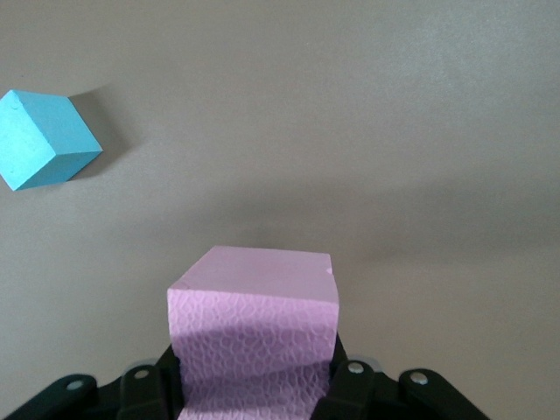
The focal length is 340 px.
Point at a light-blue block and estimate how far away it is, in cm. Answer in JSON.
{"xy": [44, 139], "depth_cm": 27.0}
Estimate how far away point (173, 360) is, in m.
0.12
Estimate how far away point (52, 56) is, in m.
0.31
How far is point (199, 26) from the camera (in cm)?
28.5
